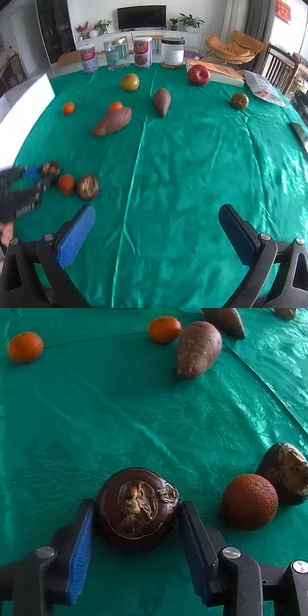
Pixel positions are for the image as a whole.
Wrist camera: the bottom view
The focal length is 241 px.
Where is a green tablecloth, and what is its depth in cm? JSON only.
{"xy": [100, 405], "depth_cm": 17.7}
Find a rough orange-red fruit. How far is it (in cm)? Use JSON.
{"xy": [250, 502], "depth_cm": 11.1}
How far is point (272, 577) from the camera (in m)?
0.065
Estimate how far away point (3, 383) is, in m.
0.187
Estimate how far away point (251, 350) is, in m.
0.252
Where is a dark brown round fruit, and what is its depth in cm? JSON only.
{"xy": [137, 514], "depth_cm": 10.3}
